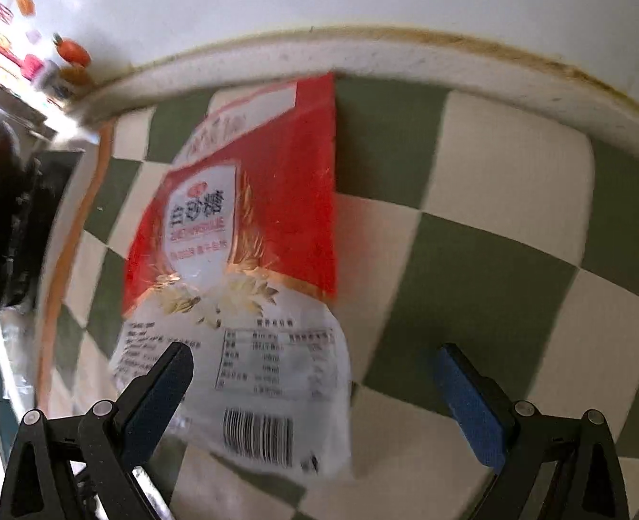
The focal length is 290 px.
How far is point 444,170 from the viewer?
132 millimetres

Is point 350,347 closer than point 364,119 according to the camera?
Yes

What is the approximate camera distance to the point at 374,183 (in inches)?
5.56

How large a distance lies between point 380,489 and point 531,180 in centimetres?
17.0

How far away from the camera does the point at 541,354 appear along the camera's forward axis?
100mm

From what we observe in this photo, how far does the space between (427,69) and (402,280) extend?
0.118 meters

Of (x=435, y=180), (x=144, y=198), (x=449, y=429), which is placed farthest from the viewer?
(x=144, y=198)

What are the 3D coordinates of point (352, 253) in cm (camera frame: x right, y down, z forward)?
(1.6, -0.3, 13.8)

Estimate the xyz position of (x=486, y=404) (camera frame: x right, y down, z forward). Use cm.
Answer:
(4.8, 4.1, 6.7)

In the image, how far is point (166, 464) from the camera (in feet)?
0.461

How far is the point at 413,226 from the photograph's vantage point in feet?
0.433

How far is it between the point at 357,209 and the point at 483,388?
0.323 ft

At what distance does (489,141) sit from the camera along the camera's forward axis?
127mm

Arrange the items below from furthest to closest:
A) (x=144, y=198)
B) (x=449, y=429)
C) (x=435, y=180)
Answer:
(x=144, y=198)
(x=435, y=180)
(x=449, y=429)

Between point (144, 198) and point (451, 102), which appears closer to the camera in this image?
point (451, 102)

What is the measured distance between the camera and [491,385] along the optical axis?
0.075 meters

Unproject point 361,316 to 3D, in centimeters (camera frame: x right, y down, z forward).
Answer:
(1.9, 2.5, 13.0)

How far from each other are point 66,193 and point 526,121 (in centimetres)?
40.6

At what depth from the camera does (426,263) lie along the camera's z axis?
0.127 meters

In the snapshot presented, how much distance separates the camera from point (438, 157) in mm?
134

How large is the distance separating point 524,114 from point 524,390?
14.6 cm

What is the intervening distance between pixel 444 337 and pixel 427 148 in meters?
0.093

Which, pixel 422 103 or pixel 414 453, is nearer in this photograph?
pixel 414 453
